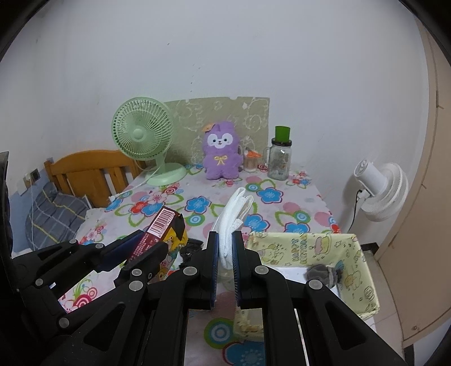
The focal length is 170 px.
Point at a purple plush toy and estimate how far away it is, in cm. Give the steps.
Location: (223, 155)
Endpoints: (203, 151), (237, 149)
Size in the image = √((237 - 203)² + (151 - 149)²) = 34 px
Real size ≈ 12.3 cm
Distance = focal length · real size / size in the image = 170 · 12.3 / 34 = 61.5 cm
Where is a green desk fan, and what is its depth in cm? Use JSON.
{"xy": [142, 135], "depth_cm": 46.0}
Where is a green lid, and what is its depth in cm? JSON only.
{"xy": [282, 134], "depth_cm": 52.2}
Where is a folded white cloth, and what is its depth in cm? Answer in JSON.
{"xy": [234, 217], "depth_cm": 12.7}
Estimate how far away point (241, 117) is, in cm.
62.9
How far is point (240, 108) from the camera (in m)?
0.609
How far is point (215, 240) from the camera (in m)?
0.109
